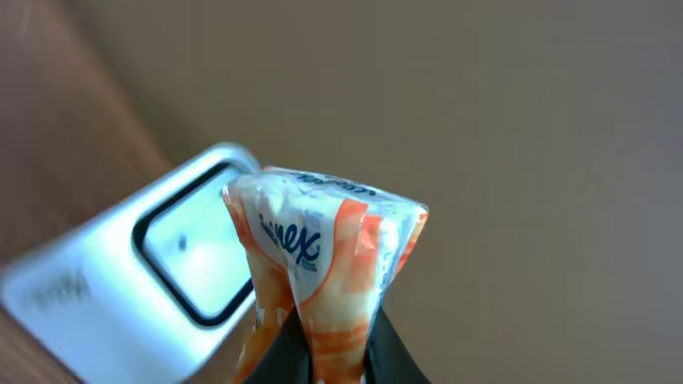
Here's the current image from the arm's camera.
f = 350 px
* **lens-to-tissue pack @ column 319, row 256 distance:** 6.9 centimetres.
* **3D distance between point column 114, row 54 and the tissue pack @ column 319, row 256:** 28.1 centimetres.
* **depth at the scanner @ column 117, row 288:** 15.6 centimetres.
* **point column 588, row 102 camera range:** 21.8 centimetres.
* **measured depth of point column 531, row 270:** 28.2 centimetres.
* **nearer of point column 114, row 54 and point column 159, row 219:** Point column 159, row 219.
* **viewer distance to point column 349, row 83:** 24.3 centimetres.
